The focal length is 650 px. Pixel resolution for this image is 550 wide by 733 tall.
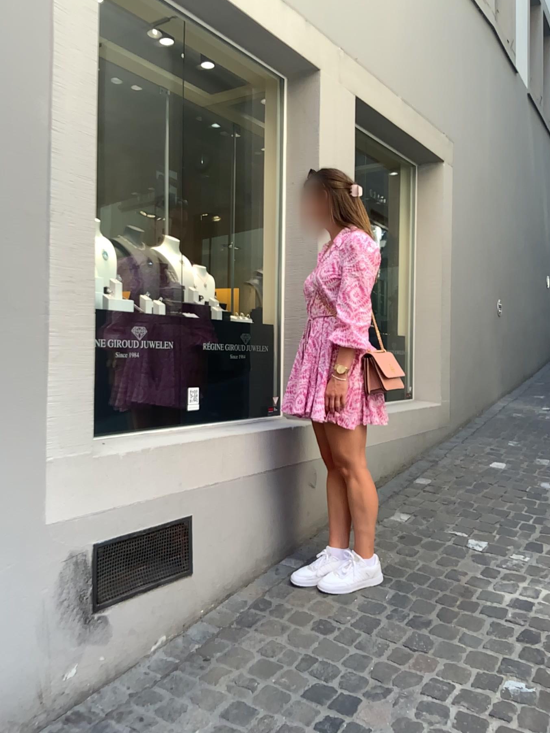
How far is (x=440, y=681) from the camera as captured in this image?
2.09 meters

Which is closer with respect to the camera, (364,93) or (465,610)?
(465,610)

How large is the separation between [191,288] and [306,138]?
37.9 inches

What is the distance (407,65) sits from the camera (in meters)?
4.12

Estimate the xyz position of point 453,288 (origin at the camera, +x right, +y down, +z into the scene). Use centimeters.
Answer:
(131, -58, 480)

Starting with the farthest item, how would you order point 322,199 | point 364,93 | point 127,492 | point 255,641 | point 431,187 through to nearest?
point 431,187 → point 364,93 → point 322,199 → point 255,641 → point 127,492

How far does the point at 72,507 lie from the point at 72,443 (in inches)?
7.6

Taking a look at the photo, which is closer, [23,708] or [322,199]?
[23,708]

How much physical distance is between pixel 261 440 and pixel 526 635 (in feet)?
4.11

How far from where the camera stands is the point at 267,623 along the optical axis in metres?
2.44

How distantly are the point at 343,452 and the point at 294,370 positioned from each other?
0.39m

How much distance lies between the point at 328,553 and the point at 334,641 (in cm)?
49

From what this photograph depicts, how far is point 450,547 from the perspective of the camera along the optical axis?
3.01 metres

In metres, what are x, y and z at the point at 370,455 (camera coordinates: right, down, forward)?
(0.56, 0.52, 3.81)

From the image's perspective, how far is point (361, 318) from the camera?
8.34ft

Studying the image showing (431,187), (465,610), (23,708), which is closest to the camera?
(23,708)

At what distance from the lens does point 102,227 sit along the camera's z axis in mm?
3363

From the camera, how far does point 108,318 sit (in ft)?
8.53

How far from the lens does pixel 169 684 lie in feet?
6.92

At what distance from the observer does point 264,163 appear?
11.1ft

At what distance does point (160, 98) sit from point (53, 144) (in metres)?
2.65

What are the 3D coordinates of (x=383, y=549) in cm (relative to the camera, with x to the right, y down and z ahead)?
(49, 84, 301)

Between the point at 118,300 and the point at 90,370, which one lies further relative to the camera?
the point at 118,300
